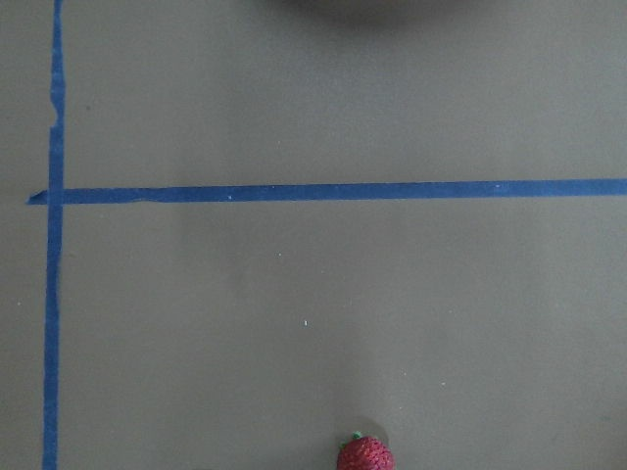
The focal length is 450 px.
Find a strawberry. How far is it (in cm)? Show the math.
Pixel: (366, 452)
Edges: (340, 451), (389, 451)
Size in the image = 389 - 340 = 49 px
Physical size: about 2.8 cm
Distance = focal length * physical size / size in the image = 450 * 2.8 / 49 = 25.7 cm
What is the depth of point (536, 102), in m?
0.276
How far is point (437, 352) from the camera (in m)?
0.274
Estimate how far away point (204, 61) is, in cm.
28.7
